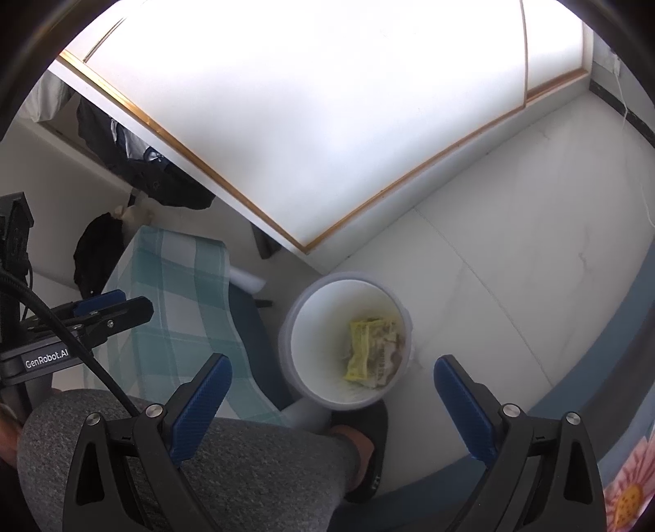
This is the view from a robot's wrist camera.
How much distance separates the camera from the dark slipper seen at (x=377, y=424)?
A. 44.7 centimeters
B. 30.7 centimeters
A
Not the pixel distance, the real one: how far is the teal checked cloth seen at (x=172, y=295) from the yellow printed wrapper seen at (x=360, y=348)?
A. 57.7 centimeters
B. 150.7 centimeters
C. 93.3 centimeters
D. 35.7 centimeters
D
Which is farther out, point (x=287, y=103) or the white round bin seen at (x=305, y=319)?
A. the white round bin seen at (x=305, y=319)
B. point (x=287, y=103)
A
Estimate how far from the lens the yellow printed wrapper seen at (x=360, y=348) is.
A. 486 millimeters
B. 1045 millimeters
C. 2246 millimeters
A
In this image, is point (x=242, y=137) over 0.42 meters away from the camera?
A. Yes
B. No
B
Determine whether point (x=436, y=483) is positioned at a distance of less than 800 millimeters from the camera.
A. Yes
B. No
A
